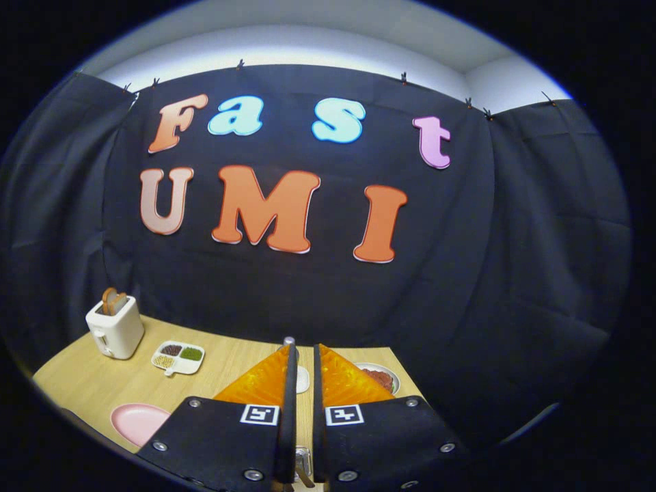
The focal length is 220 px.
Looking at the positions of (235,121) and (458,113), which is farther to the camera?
(458,113)

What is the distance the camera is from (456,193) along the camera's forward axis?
30.24 inches

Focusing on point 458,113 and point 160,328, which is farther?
point 458,113

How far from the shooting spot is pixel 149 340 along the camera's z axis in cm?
52.0

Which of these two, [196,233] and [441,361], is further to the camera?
[441,361]

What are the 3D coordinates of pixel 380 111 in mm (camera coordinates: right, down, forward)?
(214, -586, 691)

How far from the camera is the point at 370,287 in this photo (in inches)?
31.51

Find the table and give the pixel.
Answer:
(83, 383)

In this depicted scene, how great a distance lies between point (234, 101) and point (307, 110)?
29.8cm

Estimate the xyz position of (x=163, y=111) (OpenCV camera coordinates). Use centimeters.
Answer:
(-70.6, -71.7, 60.6)

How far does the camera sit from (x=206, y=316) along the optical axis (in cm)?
77.5

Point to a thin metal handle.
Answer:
[289,342]

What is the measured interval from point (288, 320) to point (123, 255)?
0.849 metres

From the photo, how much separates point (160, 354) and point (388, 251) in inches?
34.08

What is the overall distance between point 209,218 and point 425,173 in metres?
0.810

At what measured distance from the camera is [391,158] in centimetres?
72.3

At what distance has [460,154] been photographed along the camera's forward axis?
74.3cm

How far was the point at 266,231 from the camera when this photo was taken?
28.94 inches

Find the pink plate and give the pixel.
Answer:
(139,420)

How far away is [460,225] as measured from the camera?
0.792 meters
